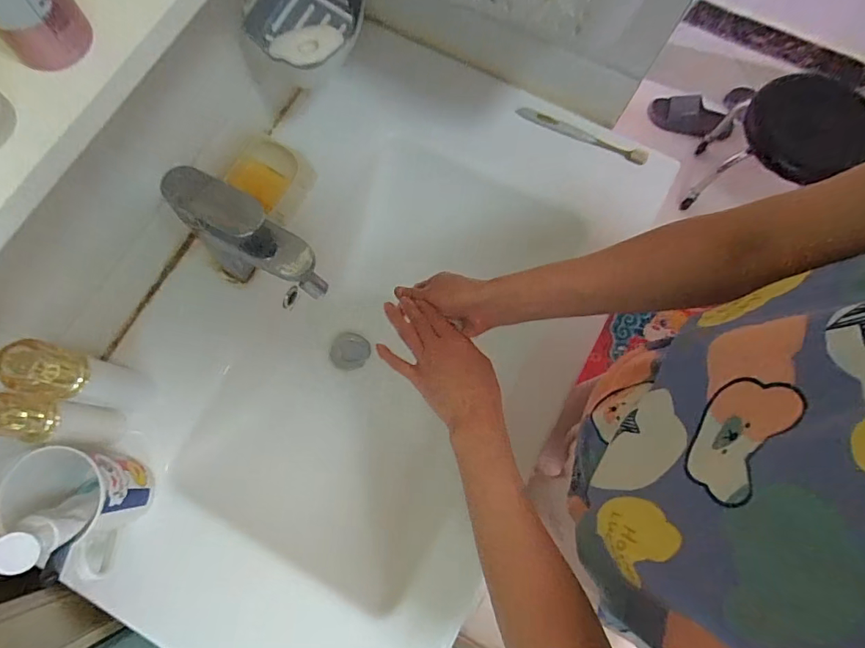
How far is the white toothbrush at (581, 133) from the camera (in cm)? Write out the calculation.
Edges: (518, 109), (647, 160)
True span parallel to the image plane ≈ 19.2 cm
Span in the image = √((647 − 518)² + (160 − 109)²) = 139 px
Focal length ≈ 450 px
Distance = focal length × true span ÷ span in the image = 450 × 19.2 ÷ 139 = 62.2 cm
